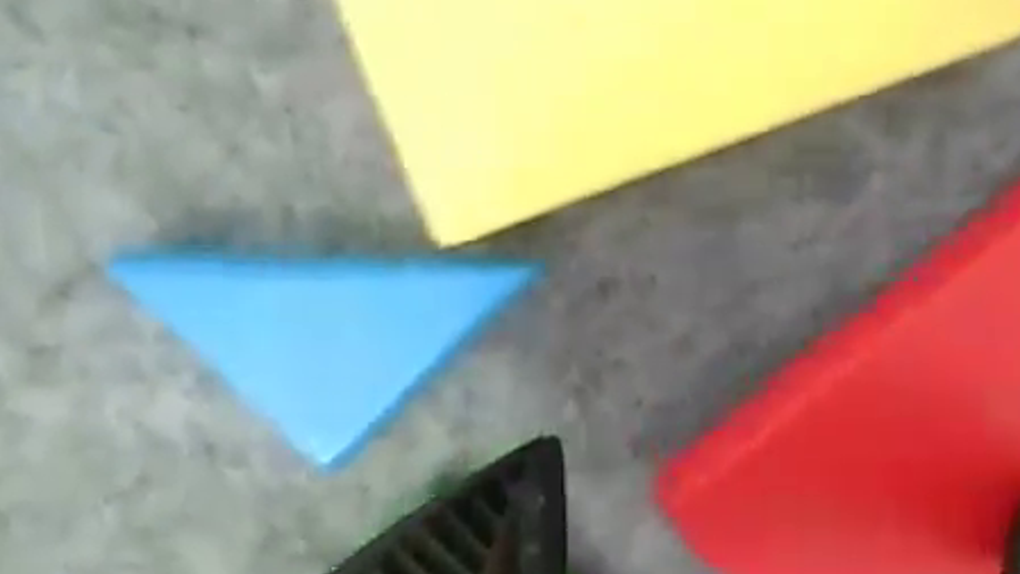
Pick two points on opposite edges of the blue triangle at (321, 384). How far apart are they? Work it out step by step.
True size ≈ 2.3 cm
Endpoints: (319, 463), (325, 257)
Size in the image = √((325 − 319)² + (463 − 257)²) = 206 px
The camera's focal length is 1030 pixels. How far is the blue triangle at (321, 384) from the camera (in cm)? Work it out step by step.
Distance = focal length × true size / size in the image = 1030 × 2.3 / 206 = 11.5 cm
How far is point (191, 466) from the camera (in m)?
0.126
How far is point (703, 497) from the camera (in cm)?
12.0
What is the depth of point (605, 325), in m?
0.121
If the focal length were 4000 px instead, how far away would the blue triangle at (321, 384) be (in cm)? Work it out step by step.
Distance = focal length × true size / size in the image = 4000 × 2.3 / 206 = 44.7 cm
